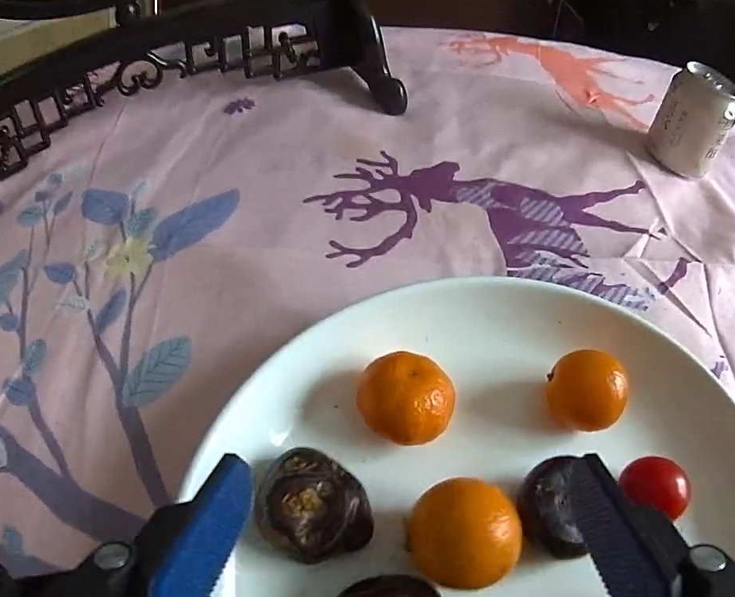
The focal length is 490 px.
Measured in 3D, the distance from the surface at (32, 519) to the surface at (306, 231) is 210 mm.
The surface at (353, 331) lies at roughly 198 mm from the camera.
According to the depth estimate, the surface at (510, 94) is 396 mm from the camera.
